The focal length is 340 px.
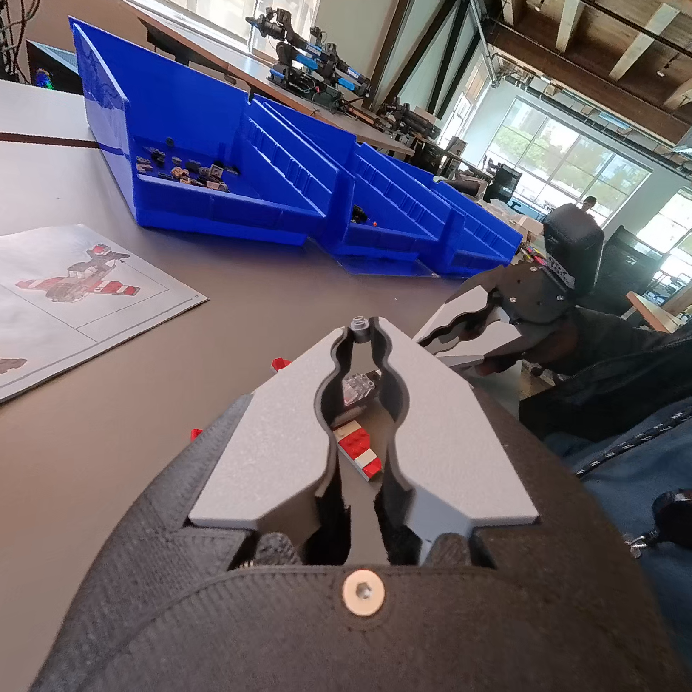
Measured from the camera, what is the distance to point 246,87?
123.33 inches

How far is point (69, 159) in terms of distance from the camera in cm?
38.9

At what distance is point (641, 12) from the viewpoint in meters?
4.340

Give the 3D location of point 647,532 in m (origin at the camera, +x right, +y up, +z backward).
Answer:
(0.192, -0.119, -0.201)

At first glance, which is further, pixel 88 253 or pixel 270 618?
pixel 88 253

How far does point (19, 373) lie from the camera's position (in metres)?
0.189

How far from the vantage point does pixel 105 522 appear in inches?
6.04

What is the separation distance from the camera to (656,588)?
0.183 metres

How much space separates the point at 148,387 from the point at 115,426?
0.103ft

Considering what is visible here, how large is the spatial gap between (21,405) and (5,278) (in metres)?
0.107

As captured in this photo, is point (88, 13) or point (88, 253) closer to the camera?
point (88, 253)

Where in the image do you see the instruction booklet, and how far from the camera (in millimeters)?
(43,302), 231 millimeters

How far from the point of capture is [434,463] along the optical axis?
7.3cm

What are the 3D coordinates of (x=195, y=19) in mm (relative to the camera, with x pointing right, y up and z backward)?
(-1129, 2471, -2814)

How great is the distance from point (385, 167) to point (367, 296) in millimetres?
337

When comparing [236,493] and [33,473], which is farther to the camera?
[33,473]

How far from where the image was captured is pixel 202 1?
2.788m

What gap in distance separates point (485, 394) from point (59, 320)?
256 millimetres
